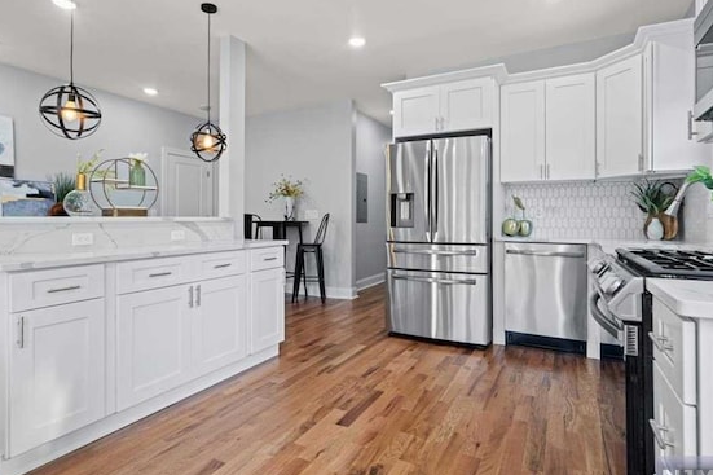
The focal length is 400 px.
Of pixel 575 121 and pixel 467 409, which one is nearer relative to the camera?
pixel 467 409

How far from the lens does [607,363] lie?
10.5ft

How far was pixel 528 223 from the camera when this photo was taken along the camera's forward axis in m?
3.91

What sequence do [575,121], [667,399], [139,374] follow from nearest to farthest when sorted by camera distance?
[667,399], [139,374], [575,121]

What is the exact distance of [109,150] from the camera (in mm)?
5579

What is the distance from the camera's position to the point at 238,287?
2899 millimetres

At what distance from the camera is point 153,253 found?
226cm

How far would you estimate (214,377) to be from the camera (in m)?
2.73

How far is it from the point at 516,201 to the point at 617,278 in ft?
8.61

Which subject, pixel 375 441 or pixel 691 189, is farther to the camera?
pixel 691 189

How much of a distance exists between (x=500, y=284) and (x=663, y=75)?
198cm

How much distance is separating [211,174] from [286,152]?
1.92 meters

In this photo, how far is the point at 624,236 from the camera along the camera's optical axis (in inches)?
143

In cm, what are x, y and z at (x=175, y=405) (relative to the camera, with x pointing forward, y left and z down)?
(243, 110, 102)

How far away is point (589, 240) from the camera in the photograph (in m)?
3.50

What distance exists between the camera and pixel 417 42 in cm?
386

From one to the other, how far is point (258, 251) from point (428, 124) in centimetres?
207

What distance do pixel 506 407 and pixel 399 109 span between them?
9.40ft

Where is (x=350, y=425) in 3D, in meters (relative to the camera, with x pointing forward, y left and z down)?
(2.21, 0.04, 1.02)

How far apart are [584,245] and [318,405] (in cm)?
245

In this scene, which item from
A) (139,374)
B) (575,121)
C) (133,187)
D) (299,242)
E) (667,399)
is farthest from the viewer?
(299,242)

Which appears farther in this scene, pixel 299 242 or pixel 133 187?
pixel 299 242

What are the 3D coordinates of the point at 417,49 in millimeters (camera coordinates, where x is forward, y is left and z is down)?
(4035, -612, -1904)
